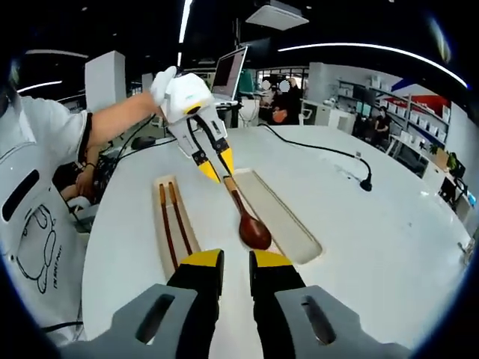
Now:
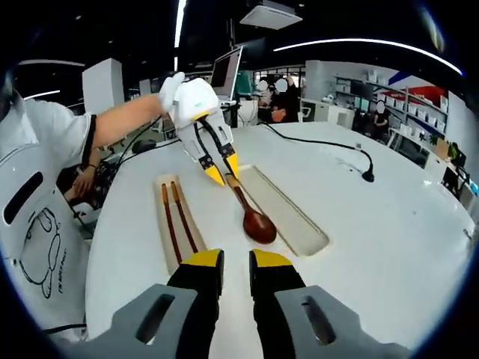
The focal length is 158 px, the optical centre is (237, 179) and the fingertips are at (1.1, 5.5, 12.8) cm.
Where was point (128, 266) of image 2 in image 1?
[124, 266]
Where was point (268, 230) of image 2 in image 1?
[263, 237]
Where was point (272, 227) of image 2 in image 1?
[267, 234]
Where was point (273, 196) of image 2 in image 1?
[270, 202]
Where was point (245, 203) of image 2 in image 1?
[241, 207]
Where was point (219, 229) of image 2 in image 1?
[215, 233]
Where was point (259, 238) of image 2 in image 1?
[254, 245]
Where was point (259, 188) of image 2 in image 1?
[257, 194]
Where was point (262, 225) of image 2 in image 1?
[257, 232]
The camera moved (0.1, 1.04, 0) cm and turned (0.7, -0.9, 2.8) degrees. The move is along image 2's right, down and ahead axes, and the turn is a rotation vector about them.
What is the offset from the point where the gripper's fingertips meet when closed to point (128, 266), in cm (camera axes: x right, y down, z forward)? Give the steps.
Match in image 1: (124, 266)
Lens distortion: too large to triangulate
Estimated depth ~ 14.4 cm
Right of the camera ~ -14.1 cm
Down from the camera ~ 11.3 cm
Offset = (right, down, depth) - fingertips = (-14.1, 11.3, 14.4) - (1.1, 5.5, 12.8) = (-15.2, 5.8, 1.6) cm
Between the fingers? no
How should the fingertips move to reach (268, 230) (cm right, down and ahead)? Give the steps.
Match in image 1: (263, 237)
Lens distortion: small
With the camera's turn undone = (263, 237) rotated by (-0.7, 0.9, -2.8) degrees = (269, 238)
Disparity in y = 238 - 230 = 8 px, too small to triangulate
Estimated depth ~ 18.7 cm
Right of the camera ~ 3.9 cm
Down from the camera ~ 6.4 cm
Offset = (right, down, depth) - fingertips = (3.9, 6.4, 18.7) - (1.1, 5.5, 12.8) = (2.8, 0.9, 5.9) cm
Between the fingers? no
